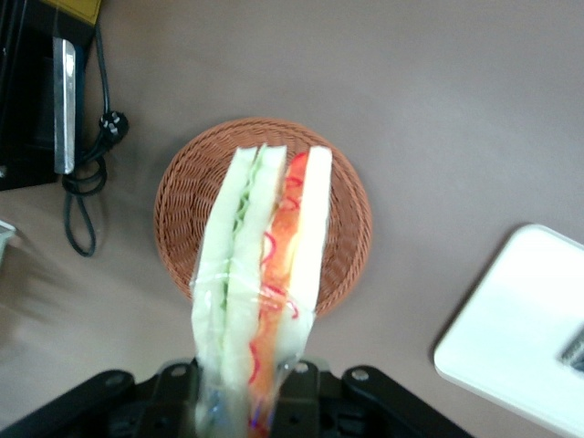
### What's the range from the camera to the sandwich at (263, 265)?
0.136 meters.

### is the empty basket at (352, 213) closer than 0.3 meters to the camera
No.

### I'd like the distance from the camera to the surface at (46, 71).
0.417 meters.

